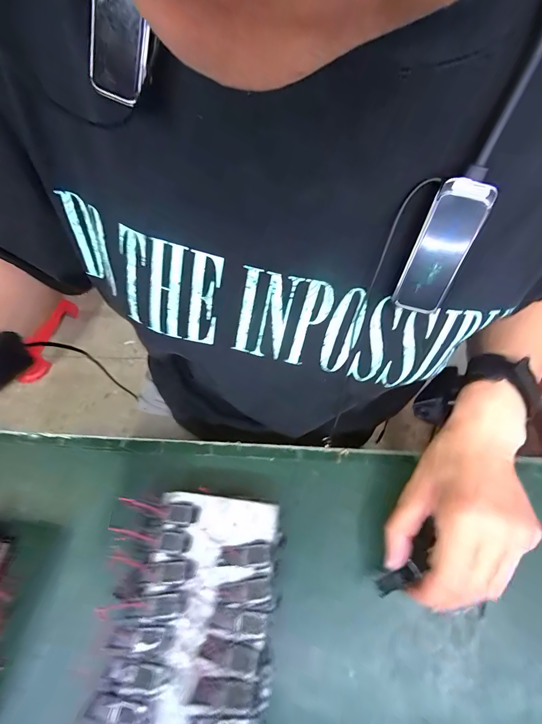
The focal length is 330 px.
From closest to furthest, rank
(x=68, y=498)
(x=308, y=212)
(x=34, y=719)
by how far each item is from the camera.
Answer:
(x=308, y=212), (x=34, y=719), (x=68, y=498)

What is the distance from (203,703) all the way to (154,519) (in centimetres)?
10.6

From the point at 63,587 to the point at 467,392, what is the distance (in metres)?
0.376

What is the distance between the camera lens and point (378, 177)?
157 mm

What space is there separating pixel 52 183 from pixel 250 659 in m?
0.312

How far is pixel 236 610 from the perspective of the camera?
21.1 cm

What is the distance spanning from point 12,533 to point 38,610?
0.227 feet

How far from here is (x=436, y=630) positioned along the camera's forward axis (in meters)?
0.246

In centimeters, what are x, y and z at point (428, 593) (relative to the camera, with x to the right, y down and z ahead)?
(10.1, 14.8, 21.1)

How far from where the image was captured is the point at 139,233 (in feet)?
0.615

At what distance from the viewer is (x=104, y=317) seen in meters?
1.087

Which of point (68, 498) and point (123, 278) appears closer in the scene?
point (123, 278)

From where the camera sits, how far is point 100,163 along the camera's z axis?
0.183m

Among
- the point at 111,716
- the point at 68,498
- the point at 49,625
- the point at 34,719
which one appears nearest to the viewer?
the point at 111,716

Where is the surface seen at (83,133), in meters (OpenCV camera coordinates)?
(-0.100, -0.121, 0.175)

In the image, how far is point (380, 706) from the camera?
0.231 metres

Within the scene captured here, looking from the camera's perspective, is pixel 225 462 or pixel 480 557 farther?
pixel 225 462

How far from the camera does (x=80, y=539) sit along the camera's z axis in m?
0.292

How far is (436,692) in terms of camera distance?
0.234 meters

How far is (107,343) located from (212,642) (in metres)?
1.092

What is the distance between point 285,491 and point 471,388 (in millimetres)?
185

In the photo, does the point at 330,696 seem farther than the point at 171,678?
Yes

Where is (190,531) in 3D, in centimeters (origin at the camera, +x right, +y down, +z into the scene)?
(-5.7, 12.1, 23.5)
